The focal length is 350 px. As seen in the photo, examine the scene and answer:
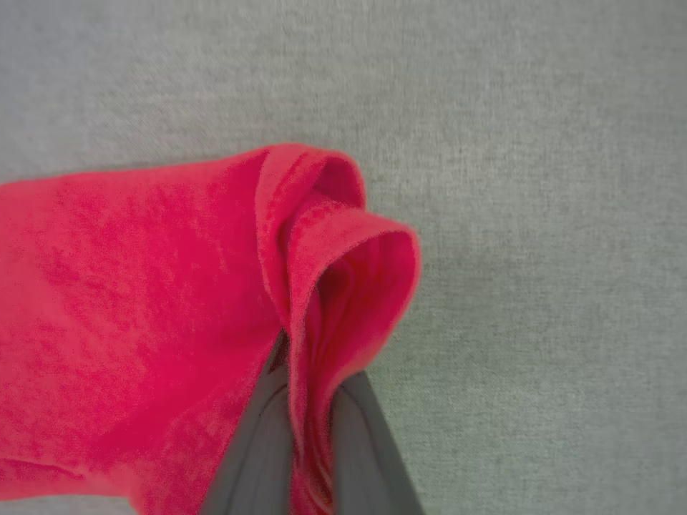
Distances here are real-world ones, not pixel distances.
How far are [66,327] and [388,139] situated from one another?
15.6cm

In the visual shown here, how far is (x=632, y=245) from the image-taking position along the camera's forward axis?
15.8 centimetres

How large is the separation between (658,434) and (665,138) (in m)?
0.126

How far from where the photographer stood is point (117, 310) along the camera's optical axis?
13.6 centimetres

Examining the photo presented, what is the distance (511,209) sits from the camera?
0.155 m

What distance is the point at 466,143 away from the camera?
156 millimetres

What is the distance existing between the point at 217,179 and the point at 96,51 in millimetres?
90

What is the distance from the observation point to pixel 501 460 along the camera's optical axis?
150 mm

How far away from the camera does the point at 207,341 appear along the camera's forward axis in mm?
138

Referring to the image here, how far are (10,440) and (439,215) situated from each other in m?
0.202

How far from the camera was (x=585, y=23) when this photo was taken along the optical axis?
0.164 m

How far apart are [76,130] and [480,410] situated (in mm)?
211

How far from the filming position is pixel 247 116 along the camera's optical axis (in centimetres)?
14.9

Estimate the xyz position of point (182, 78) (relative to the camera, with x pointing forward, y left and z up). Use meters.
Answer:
(0.149, 0.071, 0.080)

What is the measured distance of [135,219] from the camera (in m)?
0.137

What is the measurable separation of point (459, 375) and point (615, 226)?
0.302 feet

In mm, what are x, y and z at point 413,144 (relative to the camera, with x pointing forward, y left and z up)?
(154, -30, 48)

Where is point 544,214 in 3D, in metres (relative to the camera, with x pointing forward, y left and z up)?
(0.156, -0.084, 0.018)
